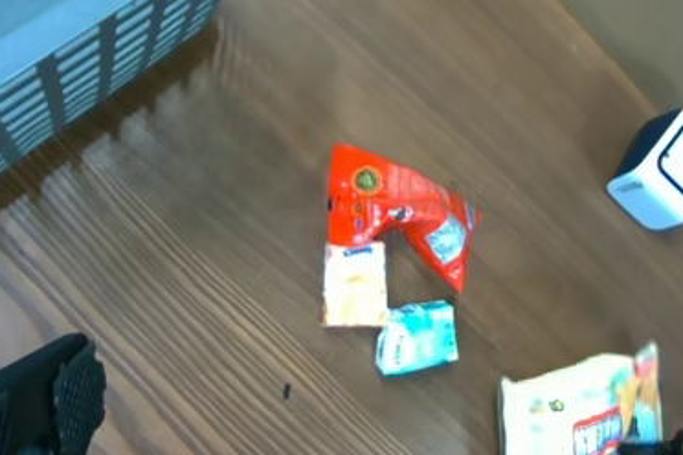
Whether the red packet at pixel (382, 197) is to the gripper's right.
No
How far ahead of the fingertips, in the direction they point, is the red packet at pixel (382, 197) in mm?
388
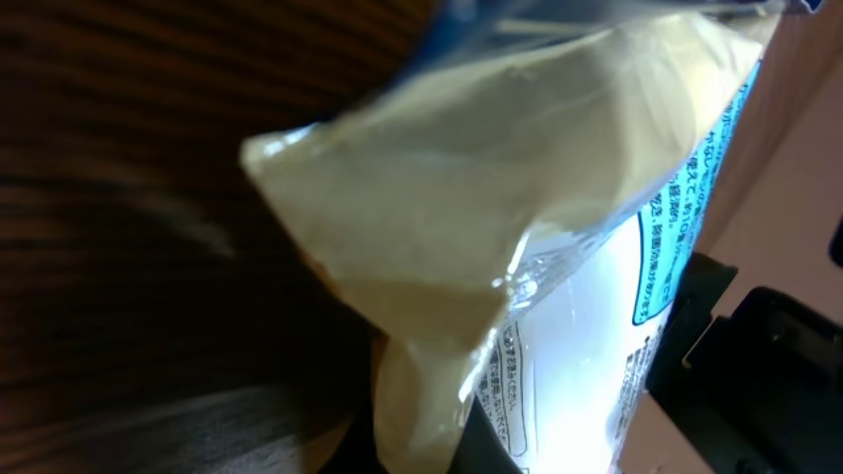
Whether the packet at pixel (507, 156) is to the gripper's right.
Yes
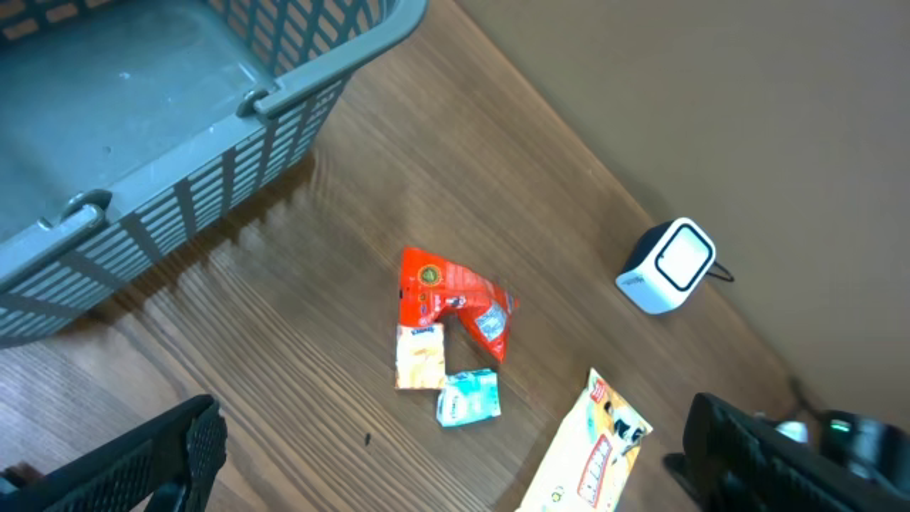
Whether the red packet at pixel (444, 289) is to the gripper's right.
No
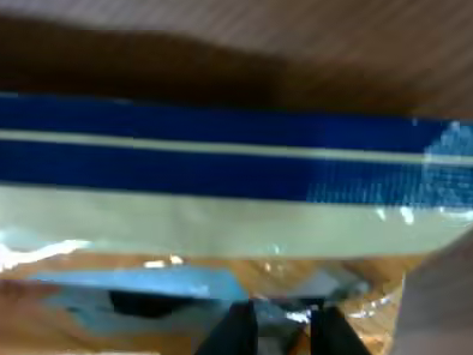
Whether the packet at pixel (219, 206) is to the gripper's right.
No
